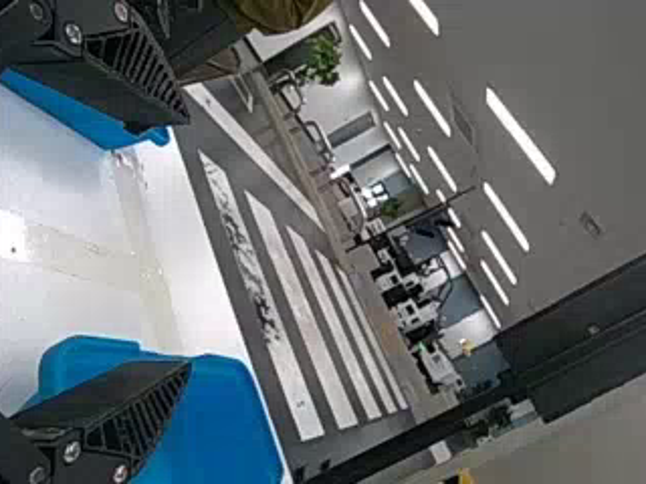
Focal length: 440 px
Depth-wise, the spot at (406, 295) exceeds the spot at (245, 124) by 4.10m.
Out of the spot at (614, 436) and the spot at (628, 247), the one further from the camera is the spot at (628, 247).
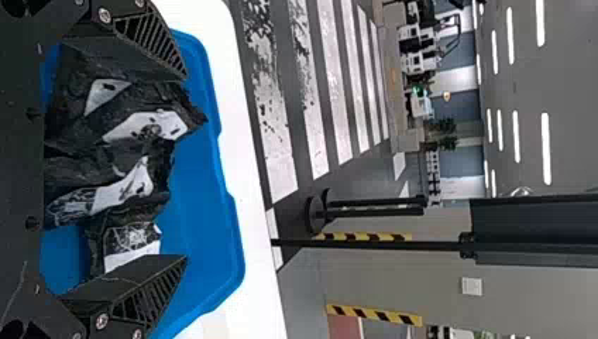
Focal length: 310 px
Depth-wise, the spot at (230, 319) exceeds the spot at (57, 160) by 0.25m.
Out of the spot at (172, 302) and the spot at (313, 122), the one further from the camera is the spot at (313, 122).
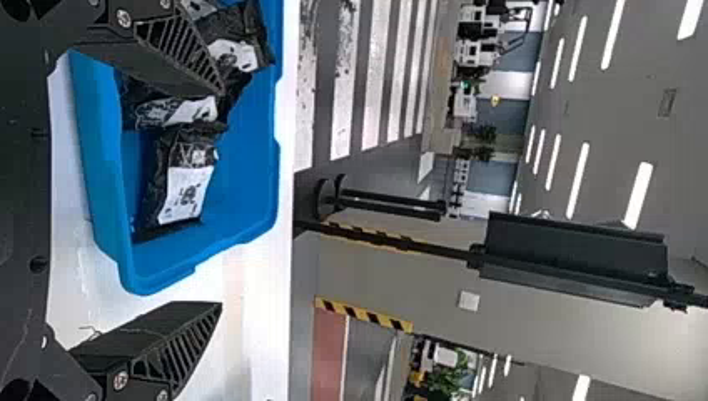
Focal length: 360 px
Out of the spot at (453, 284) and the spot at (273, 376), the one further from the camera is the spot at (453, 284).
